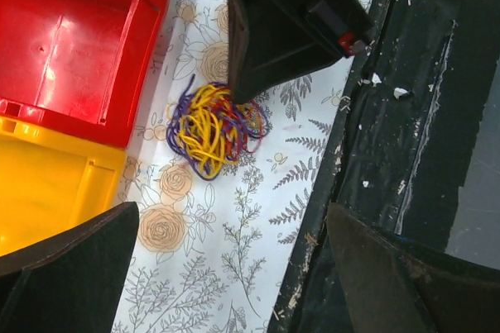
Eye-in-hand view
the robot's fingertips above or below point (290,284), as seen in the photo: Above.
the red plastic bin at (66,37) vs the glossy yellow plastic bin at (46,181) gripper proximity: The glossy yellow plastic bin.
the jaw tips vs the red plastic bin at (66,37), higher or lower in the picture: Lower.
